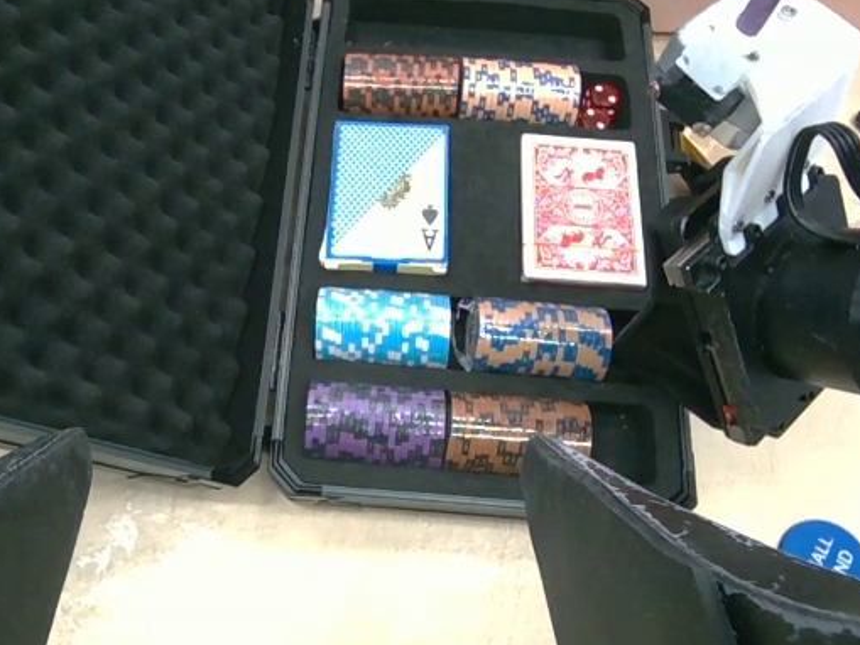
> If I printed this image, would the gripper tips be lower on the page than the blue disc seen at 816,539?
No.
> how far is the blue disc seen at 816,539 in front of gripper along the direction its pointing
Moving straight along its axis, the tool tip reaches the level of the blue disc seen at 816,539 after 96 millimeters.
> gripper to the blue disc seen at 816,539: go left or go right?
To line up with the blue disc seen at 816,539, the gripper must shift right.
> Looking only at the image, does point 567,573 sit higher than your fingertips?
No.
